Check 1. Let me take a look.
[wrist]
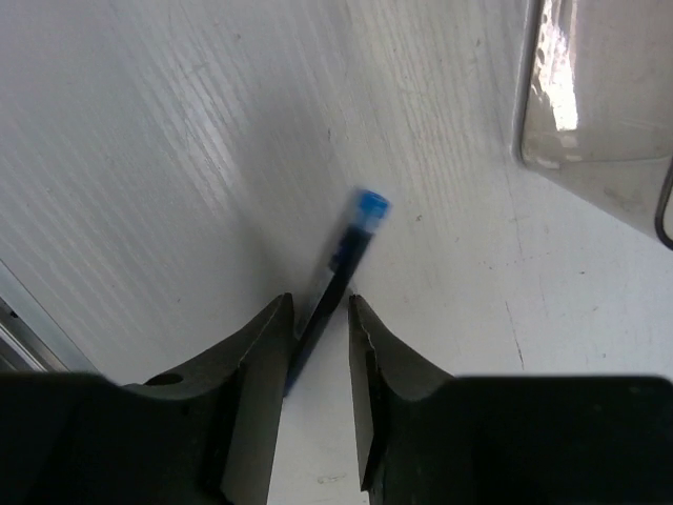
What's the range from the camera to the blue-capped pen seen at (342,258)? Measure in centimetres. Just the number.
14.2

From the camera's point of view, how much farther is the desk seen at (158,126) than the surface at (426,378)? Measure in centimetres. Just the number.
4.2

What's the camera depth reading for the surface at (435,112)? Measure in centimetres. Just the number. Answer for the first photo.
12.2

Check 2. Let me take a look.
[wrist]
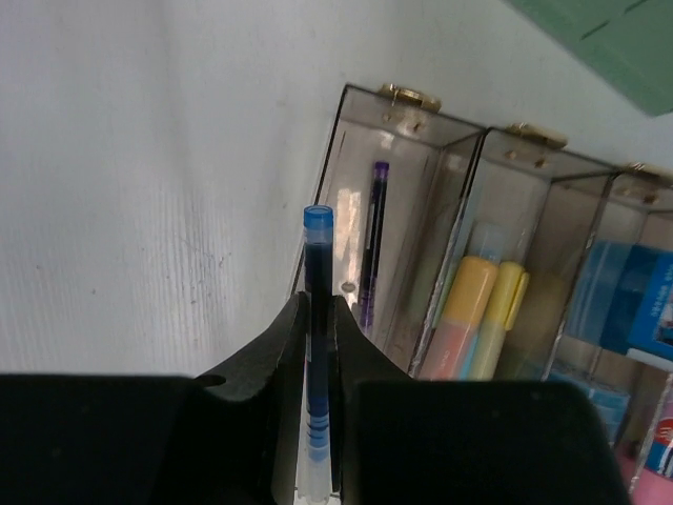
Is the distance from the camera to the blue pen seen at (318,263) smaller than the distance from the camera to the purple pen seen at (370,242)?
Yes.

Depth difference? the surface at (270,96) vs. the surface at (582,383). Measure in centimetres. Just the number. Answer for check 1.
8.4

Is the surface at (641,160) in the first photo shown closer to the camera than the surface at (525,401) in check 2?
No.

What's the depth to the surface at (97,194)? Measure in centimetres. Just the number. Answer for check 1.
12.7

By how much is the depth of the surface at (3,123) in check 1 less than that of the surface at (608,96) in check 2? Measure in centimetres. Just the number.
17.2

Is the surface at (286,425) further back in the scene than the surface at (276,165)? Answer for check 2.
No.

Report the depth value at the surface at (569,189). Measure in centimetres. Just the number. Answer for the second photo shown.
27.0

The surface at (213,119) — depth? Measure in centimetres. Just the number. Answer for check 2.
26.7

